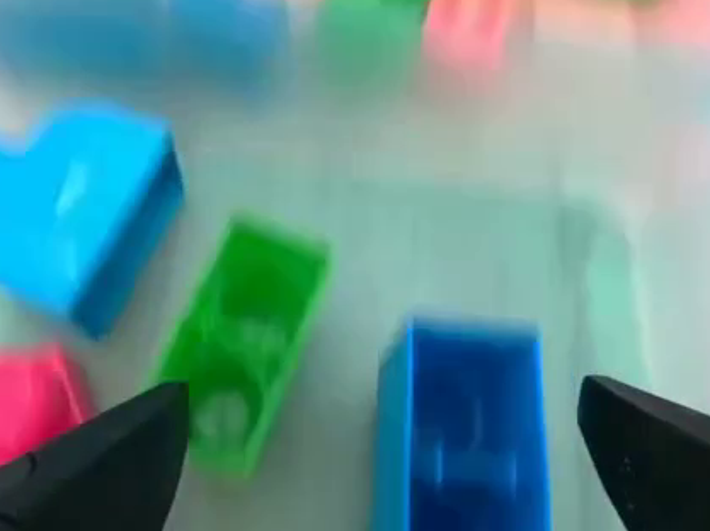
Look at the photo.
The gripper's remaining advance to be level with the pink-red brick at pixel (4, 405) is 0.7 inches.
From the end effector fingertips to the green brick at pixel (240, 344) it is 1.9 inches.
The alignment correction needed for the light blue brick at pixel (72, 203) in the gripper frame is 3.3 inches to the left and 1.1 inches up.
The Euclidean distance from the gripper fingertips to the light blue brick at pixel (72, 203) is 4.2 inches.
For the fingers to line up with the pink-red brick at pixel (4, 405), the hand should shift 3.5 inches to the left.
